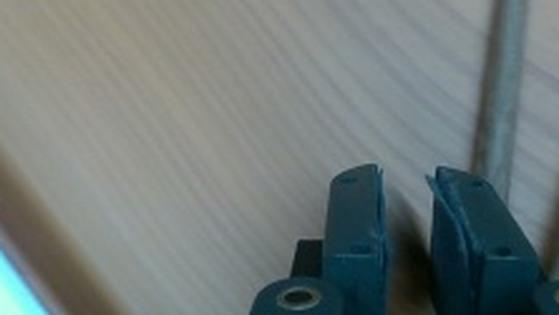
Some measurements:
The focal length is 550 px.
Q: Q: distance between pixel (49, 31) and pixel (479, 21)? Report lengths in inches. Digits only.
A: 3.8
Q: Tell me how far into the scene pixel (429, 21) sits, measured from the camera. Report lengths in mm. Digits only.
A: 125
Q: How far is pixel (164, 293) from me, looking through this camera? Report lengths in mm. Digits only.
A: 111
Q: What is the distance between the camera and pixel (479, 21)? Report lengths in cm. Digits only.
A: 12.4
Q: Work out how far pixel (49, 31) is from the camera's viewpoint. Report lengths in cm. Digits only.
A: 12.9
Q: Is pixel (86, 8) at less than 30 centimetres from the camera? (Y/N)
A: Y
